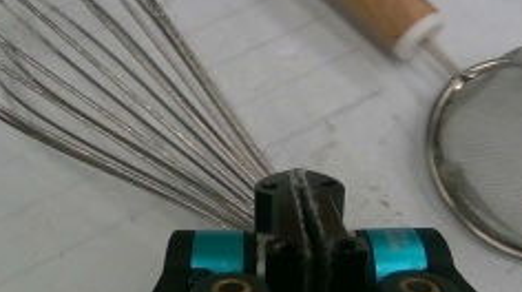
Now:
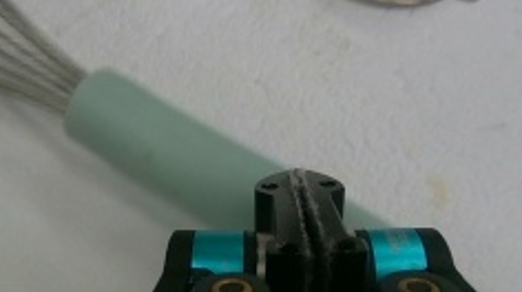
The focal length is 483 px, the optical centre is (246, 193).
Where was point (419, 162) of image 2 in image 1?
out of view
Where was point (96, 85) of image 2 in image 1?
out of view
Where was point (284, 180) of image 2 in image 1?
on the gripper
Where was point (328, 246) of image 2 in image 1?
on the gripper
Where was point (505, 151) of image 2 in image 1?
out of view
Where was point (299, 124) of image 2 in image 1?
out of view
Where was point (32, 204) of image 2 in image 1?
out of view
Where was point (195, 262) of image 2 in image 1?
on the gripper
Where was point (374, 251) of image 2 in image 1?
on the gripper
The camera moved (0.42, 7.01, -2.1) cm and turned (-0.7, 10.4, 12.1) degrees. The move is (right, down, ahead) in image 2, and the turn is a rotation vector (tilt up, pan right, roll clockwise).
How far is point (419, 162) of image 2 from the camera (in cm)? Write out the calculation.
Same point in image 1: out of view, so can't triangulate
Depth ≈ 14.7 cm
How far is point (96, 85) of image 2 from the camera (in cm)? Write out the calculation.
Same point in image 1: out of view, so can't triangulate
Depth ≈ 15.3 cm
